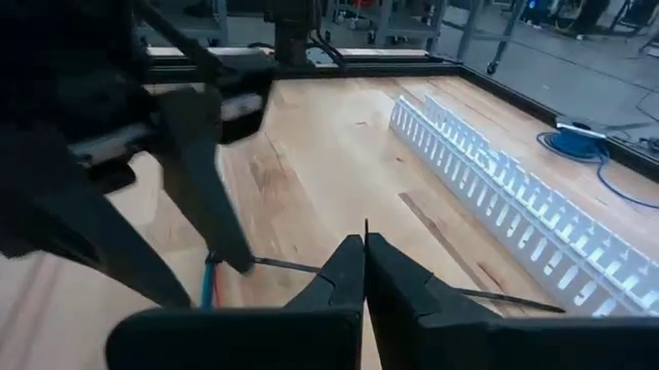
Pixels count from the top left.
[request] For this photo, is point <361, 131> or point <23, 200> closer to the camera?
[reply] point <23, 200>
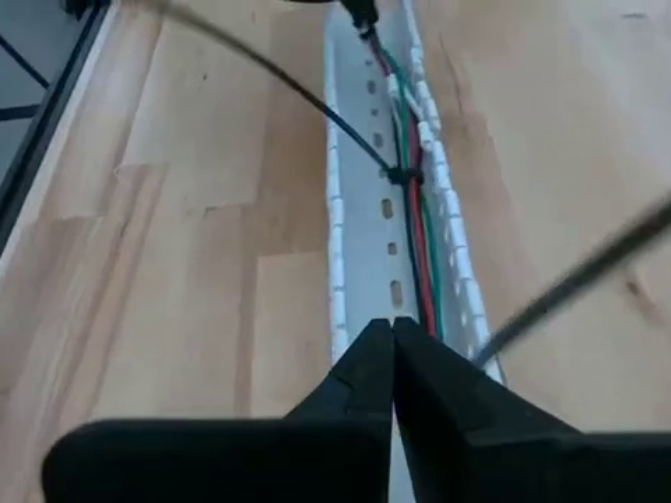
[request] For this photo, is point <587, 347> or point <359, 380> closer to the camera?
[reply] point <359, 380>
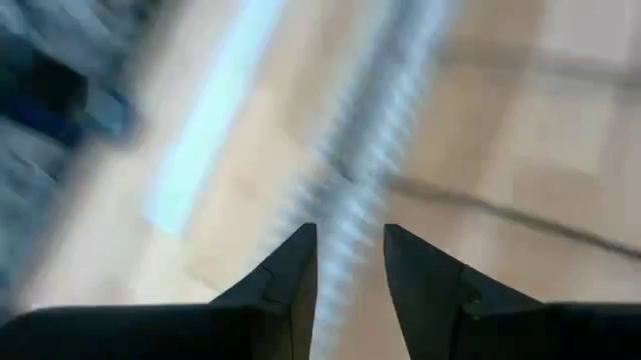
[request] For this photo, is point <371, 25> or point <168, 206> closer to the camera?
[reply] point <371, 25>
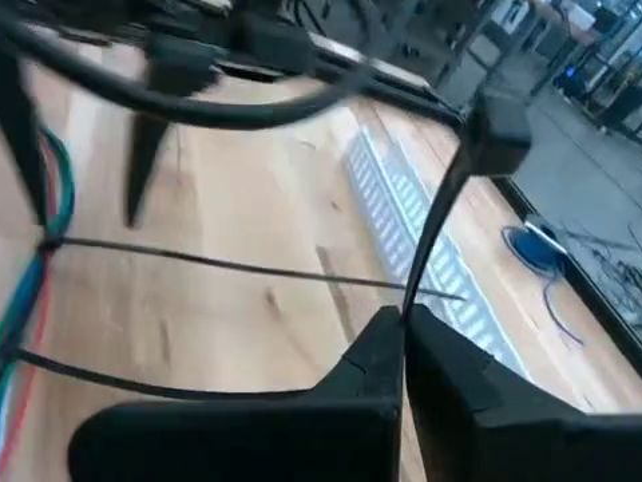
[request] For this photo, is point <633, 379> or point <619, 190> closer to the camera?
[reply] point <633, 379>
